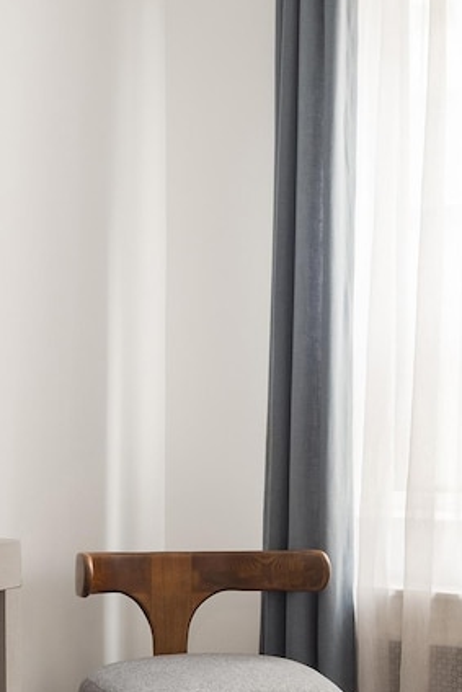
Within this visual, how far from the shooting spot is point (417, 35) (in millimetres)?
3106

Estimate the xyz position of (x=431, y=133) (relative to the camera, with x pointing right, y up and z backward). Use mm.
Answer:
(489, 518, -3015)

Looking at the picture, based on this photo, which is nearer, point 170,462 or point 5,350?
point 5,350

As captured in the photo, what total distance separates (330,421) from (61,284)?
76cm

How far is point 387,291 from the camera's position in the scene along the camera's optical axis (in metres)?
3.08

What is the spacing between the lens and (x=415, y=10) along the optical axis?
311 centimetres

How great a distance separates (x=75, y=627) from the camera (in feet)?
10.5

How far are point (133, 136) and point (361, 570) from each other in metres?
1.32

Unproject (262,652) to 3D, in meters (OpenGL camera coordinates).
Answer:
(0.08, -0.76, -3.10)

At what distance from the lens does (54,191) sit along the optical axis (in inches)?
123

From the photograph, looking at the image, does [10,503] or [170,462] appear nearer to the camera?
[10,503]

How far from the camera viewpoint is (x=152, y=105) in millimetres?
3498

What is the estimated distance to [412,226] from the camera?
121 inches

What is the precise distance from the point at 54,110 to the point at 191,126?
0.49 m

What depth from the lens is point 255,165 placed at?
133 inches

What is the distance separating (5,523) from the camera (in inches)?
116

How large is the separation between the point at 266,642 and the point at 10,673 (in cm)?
85

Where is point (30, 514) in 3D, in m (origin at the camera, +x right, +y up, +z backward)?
(-0.49, -0.41, -3.03)

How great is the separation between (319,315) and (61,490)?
78 centimetres

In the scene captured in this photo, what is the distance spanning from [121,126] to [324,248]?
0.69 m
